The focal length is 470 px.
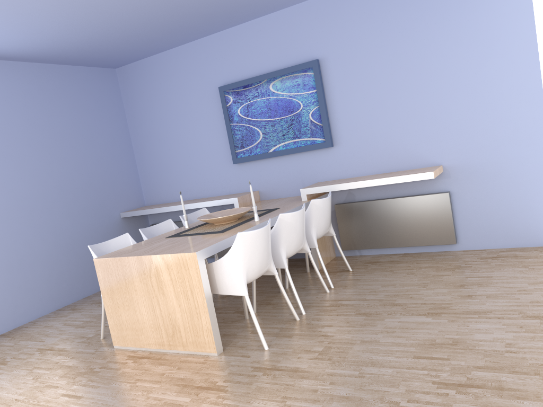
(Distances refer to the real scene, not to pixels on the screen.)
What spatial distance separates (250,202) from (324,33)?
1.96 meters

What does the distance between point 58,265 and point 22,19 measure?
2583 millimetres

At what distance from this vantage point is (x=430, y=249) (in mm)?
4660

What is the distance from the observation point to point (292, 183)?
207 inches

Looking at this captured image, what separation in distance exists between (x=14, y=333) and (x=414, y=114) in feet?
14.4

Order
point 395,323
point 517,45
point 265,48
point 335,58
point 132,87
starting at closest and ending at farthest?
point 395,323 < point 517,45 < point 335,58 < point 265,48 < point 132,87

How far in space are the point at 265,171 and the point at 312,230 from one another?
146 centimetres

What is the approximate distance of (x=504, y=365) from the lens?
2.38 metres

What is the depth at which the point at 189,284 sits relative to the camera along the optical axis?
3.14m

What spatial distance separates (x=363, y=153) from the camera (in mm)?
4805

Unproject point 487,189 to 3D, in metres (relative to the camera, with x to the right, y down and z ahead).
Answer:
(1.98, -0.13, 4.31)

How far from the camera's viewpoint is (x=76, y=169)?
5.52 metres

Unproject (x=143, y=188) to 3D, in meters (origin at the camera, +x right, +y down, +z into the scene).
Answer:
(-1.73, -0.20, 6.37)

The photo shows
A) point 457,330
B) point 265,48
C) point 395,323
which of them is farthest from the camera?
point 265,48

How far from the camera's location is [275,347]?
311 centimetres

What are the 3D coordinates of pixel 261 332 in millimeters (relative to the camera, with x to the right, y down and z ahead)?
(-65, 855, 3114)

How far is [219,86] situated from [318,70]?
1.29 m

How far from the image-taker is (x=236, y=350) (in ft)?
10.4

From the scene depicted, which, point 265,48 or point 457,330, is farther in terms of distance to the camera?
point 265,48

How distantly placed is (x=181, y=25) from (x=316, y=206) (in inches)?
93.9

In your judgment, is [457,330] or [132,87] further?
[132,87]

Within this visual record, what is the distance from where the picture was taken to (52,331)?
14.3ft
